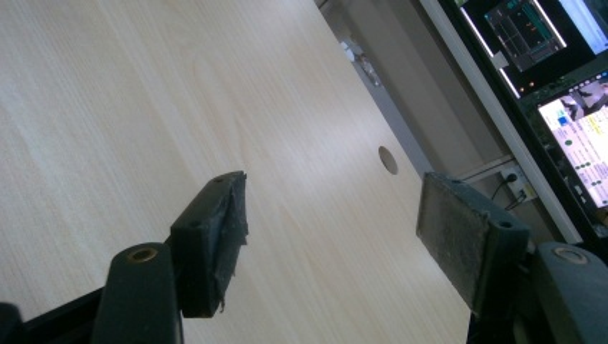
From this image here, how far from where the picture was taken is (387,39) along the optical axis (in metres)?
1.77

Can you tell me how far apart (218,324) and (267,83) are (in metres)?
0.24

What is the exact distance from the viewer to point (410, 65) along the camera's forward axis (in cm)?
173.2

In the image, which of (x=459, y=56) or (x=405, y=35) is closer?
(x=459, y=56)

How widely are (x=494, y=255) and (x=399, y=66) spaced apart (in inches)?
73.92

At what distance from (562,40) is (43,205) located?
1.73 metres

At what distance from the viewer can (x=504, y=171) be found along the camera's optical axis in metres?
1.62

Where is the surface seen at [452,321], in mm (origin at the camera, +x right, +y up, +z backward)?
(198, -200, -412)

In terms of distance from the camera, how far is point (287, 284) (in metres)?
0.24

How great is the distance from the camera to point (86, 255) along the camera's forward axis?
6.34 inches

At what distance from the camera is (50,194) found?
0.16 meters

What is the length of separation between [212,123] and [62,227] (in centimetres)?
13.2

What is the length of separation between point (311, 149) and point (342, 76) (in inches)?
8.15

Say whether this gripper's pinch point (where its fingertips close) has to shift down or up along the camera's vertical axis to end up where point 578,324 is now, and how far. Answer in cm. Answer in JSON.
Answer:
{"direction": "down", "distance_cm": 1.7}

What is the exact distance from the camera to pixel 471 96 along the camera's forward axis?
160.7 centimetres

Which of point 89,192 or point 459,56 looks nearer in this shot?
point 89,192

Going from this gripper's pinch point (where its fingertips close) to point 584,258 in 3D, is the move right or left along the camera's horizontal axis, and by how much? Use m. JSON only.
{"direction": "right", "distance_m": 0.046}

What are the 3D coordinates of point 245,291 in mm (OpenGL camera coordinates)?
(-40, -84, -217)

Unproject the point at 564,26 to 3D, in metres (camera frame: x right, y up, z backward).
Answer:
(1.064, 0.594, -1.265)

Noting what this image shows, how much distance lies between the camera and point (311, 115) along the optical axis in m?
0.38

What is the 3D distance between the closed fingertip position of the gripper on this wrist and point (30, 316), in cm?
14.4

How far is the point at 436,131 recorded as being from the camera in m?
1.75

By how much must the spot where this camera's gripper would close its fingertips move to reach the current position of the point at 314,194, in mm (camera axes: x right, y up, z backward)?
(3, -16, -208)

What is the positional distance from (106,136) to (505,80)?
1.62 m

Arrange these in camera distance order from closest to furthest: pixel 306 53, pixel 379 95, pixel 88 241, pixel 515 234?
1. pixel 515 234
2. pixel 88 241
3. pixel 306 53
4. pixel 379 95

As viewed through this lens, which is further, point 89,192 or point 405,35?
point 405,35

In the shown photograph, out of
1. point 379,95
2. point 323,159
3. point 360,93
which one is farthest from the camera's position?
point 379,95
